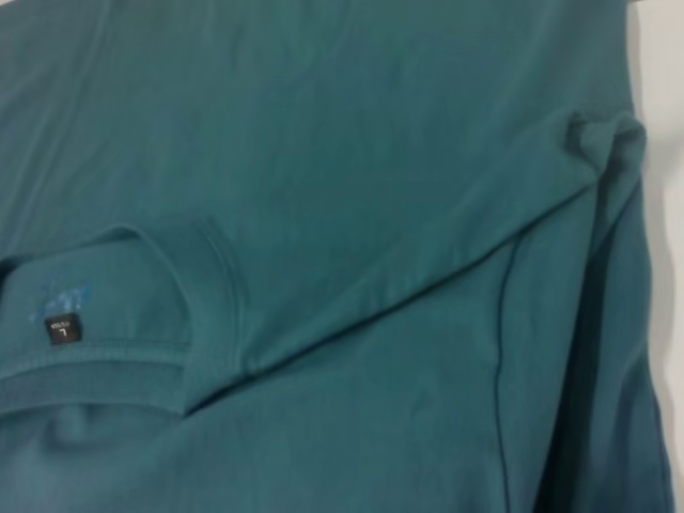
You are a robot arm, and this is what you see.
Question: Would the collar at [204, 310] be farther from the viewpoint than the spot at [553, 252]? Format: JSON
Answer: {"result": true}

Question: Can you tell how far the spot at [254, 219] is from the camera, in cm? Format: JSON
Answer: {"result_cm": 32.0}

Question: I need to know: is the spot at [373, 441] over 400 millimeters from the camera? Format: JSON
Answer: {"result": false}

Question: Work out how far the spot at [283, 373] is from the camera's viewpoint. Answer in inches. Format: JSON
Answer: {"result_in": 10.6}

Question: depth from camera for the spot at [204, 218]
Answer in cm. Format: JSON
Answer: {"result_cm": 33.6}

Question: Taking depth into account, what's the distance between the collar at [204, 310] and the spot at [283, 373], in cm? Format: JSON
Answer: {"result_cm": 5.9}

